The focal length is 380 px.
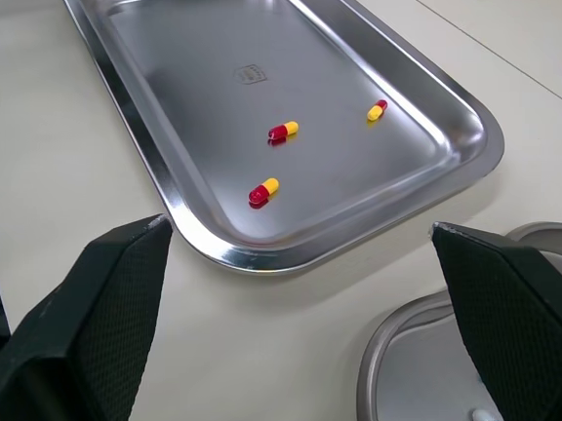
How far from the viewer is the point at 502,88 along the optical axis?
296 millimetres

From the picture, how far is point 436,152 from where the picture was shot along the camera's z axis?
9.74 inches

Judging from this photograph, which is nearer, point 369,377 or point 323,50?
point 369,377

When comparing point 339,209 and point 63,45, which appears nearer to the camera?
point 339,209

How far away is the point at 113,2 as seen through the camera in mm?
305

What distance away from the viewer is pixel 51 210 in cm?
19.9

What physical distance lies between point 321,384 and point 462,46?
30.3 centimetres

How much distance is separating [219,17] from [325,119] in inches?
5.54

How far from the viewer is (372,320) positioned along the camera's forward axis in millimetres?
180

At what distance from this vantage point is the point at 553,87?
0.993 ft

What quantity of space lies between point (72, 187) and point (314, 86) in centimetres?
17.3

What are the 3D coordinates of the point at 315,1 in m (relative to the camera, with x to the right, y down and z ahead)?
(0.030, -0.181, 0.324)

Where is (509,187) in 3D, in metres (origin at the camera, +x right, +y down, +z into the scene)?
(0.143, -0.014, 0.237)

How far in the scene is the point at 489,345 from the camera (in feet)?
0.255

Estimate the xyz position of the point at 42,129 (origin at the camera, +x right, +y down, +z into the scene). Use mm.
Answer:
(-147, -50, 230)

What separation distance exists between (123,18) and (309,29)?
15.2 centimetres

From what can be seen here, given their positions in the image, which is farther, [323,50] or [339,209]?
[323,50]

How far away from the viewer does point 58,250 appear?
7.38 inches

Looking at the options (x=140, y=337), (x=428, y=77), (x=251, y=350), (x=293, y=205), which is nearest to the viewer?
(x=140, y=337)

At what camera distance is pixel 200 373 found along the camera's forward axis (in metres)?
0.160

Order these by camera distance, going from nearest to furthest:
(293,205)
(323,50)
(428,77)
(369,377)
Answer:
(369,377) < (293,205) < (428,77) < (323,50)

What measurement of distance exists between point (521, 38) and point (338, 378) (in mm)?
348

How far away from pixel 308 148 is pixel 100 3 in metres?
0.213
